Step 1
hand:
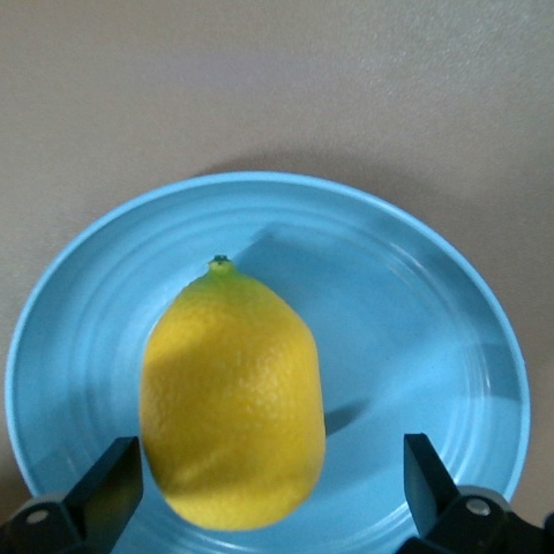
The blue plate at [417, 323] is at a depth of 6.8 in.
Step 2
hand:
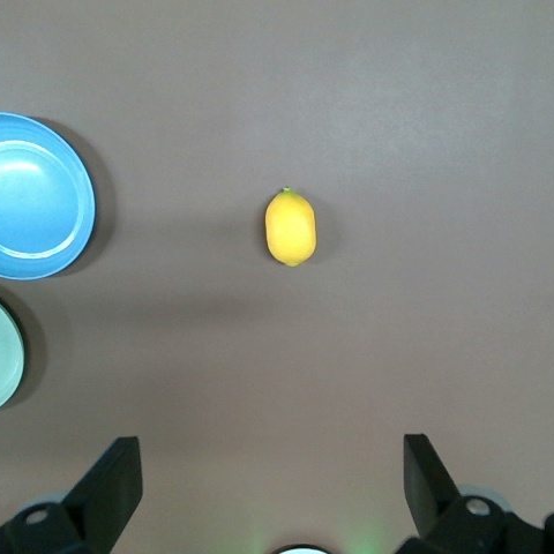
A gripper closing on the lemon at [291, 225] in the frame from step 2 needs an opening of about 2.3 in.
